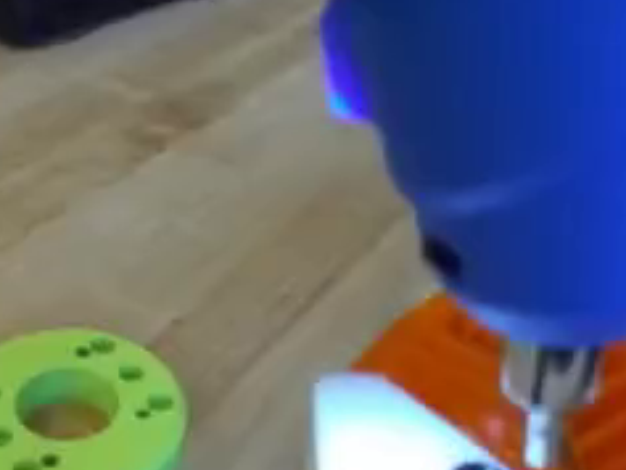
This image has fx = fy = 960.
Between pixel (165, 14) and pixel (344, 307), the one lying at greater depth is pixel (165, 14).
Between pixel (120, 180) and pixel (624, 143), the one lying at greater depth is pixel (120, 180).
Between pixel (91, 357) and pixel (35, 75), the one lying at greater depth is pixel (35, 75).
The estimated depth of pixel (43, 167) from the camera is 51.6 centimetres.
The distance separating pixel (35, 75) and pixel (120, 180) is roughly 13.2 centimetres.
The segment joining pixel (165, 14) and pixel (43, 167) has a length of 23.8 centimetres.
